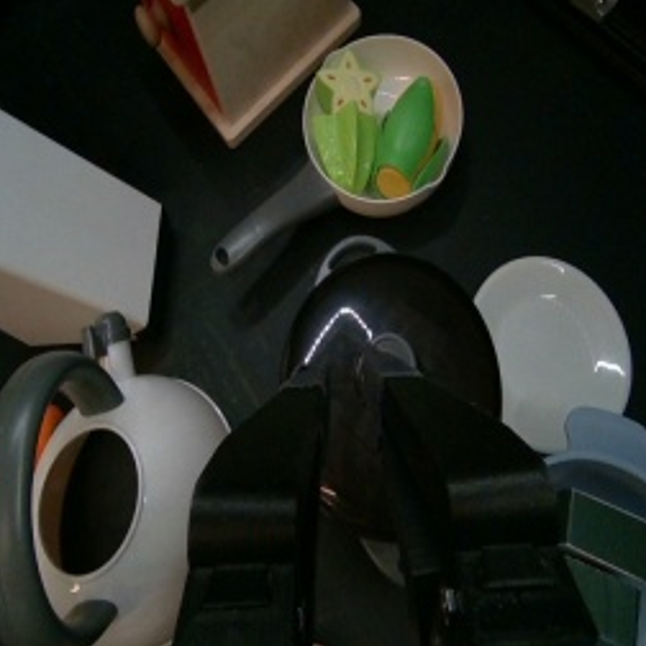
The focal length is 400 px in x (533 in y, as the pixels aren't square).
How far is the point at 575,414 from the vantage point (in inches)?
7.85

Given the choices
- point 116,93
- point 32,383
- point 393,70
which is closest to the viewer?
point 32,383

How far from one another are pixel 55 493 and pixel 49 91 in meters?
0.312

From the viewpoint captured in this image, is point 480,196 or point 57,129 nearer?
point 480,196

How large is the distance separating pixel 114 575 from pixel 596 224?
13.02 inches

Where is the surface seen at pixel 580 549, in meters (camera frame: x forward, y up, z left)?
(0.186, -0.080, -0.121)

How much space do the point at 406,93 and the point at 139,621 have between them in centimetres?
28.5

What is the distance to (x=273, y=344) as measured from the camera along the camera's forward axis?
10.96 inches

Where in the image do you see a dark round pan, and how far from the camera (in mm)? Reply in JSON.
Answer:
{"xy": [385, 314], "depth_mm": 220}

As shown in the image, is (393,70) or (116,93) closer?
(393,70)

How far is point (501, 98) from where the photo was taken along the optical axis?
31.4 centimetres

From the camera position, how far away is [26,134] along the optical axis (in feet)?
0.776

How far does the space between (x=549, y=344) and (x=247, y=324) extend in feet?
0.659

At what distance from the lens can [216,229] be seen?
0.313 m

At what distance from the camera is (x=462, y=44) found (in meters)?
0.336

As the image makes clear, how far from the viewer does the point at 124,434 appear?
20.7 cm

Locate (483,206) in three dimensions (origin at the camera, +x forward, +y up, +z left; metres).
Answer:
(0.288, 0.063, -0.116)

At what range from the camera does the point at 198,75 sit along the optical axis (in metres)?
0.328

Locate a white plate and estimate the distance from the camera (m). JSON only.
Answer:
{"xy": [549, 326], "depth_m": 0.257}
